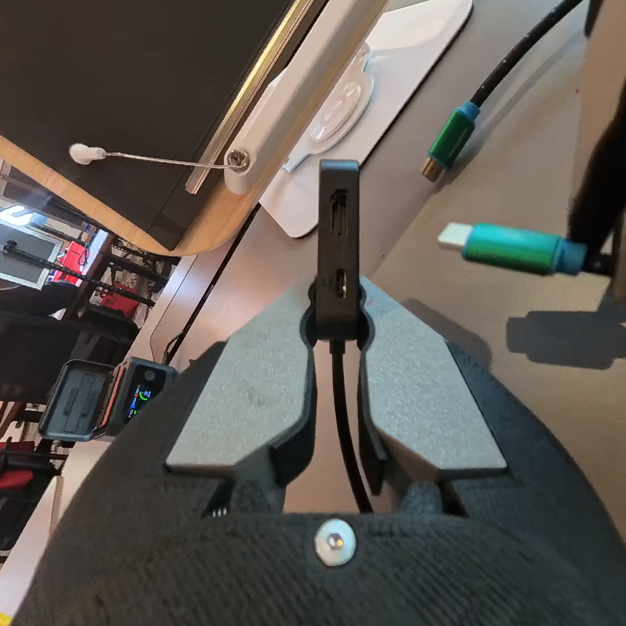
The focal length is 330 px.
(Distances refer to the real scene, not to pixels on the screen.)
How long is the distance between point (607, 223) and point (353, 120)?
0.24 metres

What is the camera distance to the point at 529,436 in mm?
66

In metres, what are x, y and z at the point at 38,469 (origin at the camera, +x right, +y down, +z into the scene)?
(-1.502, 0.857, 1.994)

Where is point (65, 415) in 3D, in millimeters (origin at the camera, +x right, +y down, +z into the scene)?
(-235, 98, 344)

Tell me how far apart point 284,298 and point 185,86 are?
14.9 centimetres

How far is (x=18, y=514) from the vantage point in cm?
193.2

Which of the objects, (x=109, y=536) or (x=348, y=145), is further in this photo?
(x=348, y=145)

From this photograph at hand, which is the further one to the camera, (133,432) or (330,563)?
(133,432)

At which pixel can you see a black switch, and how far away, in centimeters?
[338, 221], 10.7 centimeters

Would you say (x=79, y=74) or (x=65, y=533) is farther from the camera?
(x=79, y=74)

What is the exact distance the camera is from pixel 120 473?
2.61 inches

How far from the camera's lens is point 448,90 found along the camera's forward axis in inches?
8.63

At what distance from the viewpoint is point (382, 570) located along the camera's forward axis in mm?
47

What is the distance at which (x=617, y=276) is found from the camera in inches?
3.27

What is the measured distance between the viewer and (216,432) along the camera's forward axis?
72 millimetres

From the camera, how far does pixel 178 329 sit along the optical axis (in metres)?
0.43

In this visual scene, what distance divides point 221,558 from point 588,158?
124mm

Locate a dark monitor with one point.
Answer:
[91,18]

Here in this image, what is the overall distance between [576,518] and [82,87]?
0.27 metres
